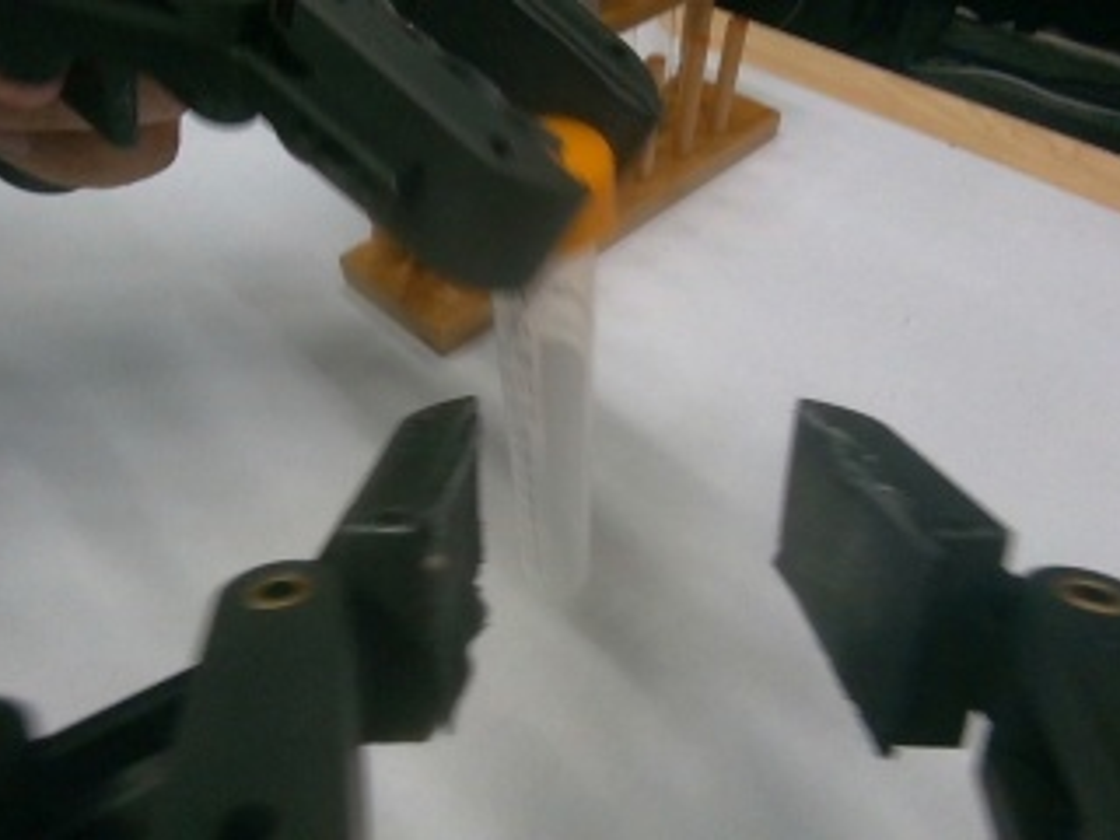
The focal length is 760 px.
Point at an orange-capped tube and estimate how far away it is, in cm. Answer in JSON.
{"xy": [547, 309], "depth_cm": 11.7}
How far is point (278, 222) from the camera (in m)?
0.367
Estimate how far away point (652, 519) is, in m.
0.257
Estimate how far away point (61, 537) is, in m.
0.252
